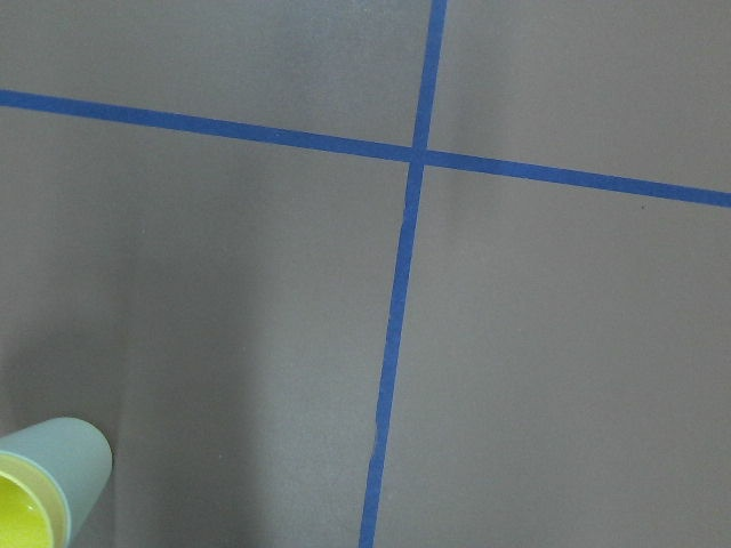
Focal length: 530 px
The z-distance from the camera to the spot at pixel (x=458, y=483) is 14.4 in.
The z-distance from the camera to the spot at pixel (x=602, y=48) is 14.1 in.
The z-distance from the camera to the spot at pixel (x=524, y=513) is 14.6 in.
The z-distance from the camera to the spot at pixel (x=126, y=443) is 13.5 in.
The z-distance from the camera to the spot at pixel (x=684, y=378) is 14.8 in.
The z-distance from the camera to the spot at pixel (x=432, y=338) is 14.1 in.
